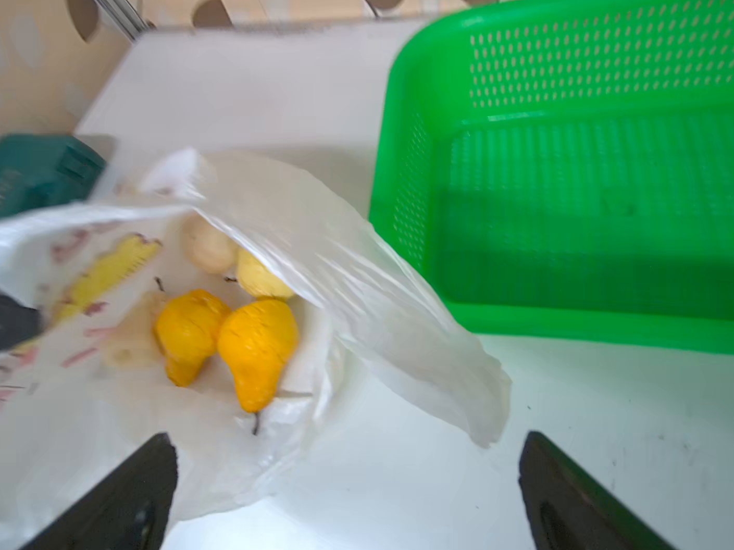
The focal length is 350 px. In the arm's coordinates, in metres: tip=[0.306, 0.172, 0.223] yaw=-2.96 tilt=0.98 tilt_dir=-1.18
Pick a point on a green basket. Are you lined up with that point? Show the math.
Green basket: pixel (591, 30)
Spot straight below the gripper: (420, 455)
Offset right in the image ~ 0.178 m
Offset up in the image ~ 0.299 m
Image right, in the arm's axes = (cos(yaw), sin(yaw)) = (cos(-2.96), sin(-2.96)) = (-0.984, -0.181)
Image up, in the arm's axes = (-sin(yaw), cos(yaw)) = (0.181, -0.984)
Move = offset right * image right + offset up * image up = 0.178 * (-0.984, -0.181) + 0.299 * (0.181, -0.984) = (-0.121, -0.326) m
Target = tip + move = (0.306, 0.172) + (-0.121, -0.326) = (0.185, -0.154) m
Length of the move = sqrt((-0.121)**2 + (-0.326)**2) = 0.348 m
Lined up (within 0.02 m)? 0.348 >= 0.02, so no
